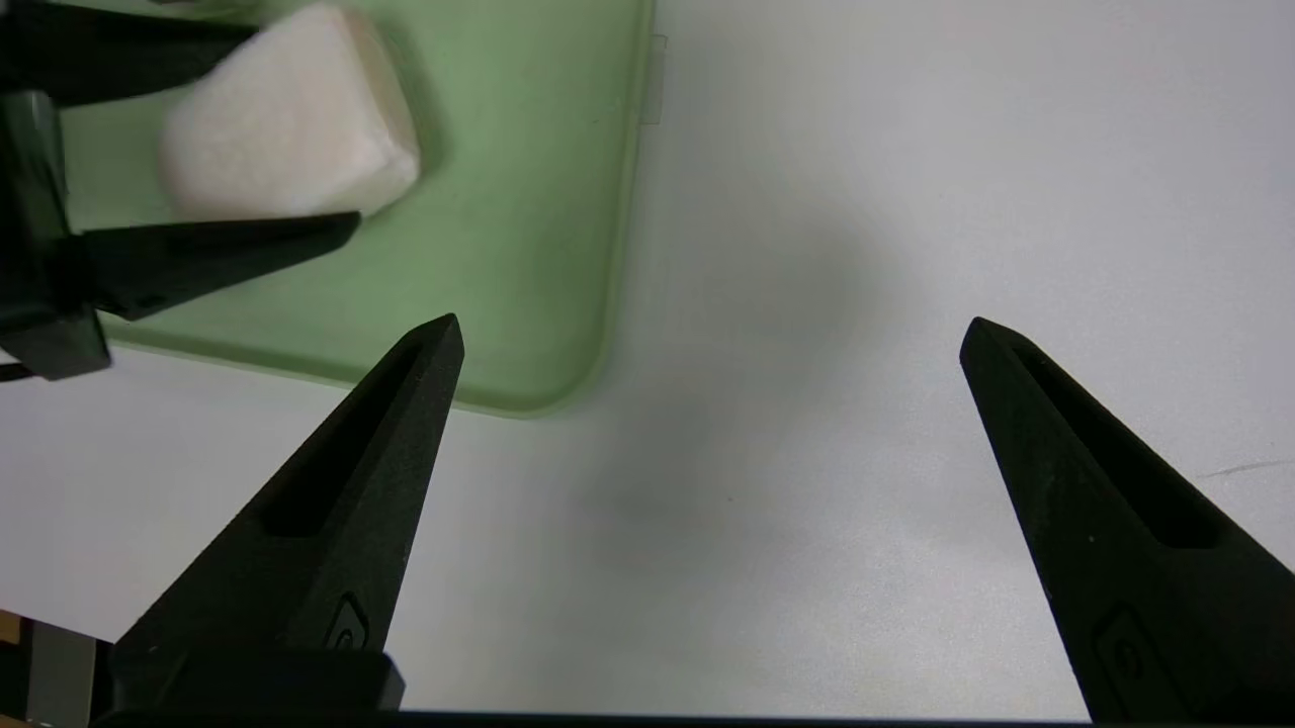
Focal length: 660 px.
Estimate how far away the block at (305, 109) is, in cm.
21.4
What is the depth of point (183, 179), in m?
0.213
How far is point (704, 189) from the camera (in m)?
0.227
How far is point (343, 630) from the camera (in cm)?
7.5
